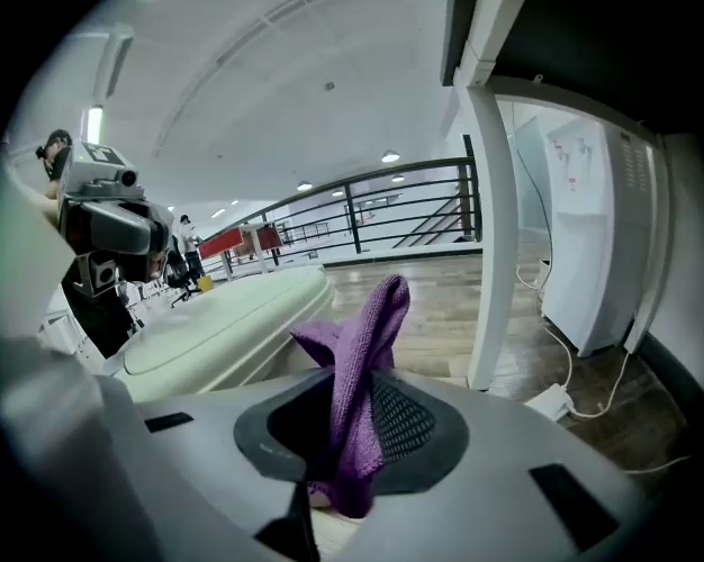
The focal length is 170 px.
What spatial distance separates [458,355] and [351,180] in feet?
6.455

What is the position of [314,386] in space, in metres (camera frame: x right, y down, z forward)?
(-0.019, 0.054, 0.078)

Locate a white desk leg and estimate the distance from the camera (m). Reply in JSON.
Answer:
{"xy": [492, 244], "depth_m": 0.245}

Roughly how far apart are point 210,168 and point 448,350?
5468mm

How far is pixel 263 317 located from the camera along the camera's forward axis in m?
0.132

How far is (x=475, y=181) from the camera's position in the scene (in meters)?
1.419

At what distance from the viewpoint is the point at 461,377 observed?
0.410 m

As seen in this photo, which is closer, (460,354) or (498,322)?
(498,322)

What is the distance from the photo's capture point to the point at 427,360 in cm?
51.0

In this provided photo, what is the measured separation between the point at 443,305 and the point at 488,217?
0.659m

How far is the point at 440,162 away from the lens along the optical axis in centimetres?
146.8

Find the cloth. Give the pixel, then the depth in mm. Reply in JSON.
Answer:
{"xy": [368, 355], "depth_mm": 97}

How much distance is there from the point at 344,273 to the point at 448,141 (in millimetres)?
4221

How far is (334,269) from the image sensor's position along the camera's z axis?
2018mm

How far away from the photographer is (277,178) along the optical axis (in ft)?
15.795

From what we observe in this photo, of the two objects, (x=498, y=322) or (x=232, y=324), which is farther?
(x=498, y=322)

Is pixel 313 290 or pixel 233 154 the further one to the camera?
pixel 233 154

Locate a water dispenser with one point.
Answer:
[596,232]

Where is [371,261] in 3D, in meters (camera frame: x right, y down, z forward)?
(0.230, -0.230, 1.963)

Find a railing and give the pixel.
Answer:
[385, 210]

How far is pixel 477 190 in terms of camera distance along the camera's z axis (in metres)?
1.445
